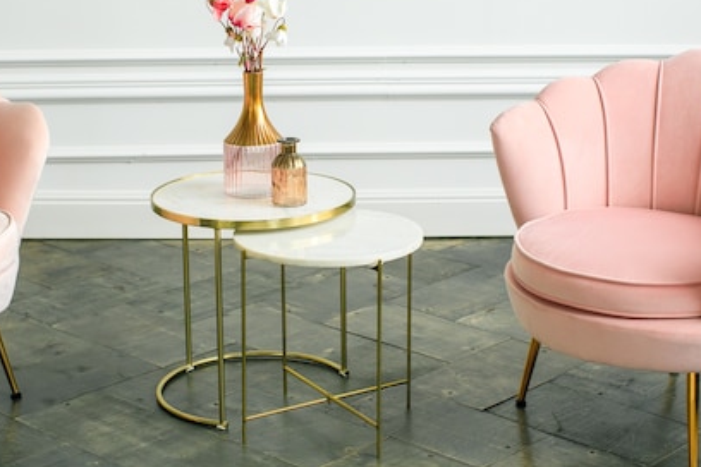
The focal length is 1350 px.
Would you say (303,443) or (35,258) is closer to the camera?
(303,443)

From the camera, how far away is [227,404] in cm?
311

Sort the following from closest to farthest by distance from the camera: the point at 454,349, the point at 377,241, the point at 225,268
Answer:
the point at 377,241 → the point at 454,349 → the point at 225,268

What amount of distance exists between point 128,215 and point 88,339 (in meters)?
0.99

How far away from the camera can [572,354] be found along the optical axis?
275cm

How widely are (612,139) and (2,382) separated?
1.56 metres

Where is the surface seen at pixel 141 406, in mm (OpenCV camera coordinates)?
(-475, 393, 3102)

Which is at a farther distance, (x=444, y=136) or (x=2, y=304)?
(x=444, y=136)

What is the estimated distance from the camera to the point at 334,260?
8.87 feet

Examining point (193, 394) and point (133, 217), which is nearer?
point (193, 394)

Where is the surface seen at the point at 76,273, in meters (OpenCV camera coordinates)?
(-0.83, 0.12, 4.11)

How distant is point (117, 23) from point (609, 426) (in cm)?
222

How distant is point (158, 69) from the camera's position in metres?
4.39

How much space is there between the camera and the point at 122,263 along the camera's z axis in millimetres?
4217

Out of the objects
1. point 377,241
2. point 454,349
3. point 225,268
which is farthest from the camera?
point 225,268

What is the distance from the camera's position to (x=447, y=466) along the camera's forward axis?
277cm

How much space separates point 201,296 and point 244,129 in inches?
37.0

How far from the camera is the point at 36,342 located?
3.52 meters

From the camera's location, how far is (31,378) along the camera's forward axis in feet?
10.7

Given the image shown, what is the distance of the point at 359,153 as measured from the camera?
444cm

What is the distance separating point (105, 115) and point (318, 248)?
1.84 metres

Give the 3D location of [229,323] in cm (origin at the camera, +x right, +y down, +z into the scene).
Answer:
(-33, 24, 366)

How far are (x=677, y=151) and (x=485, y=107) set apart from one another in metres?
1.32
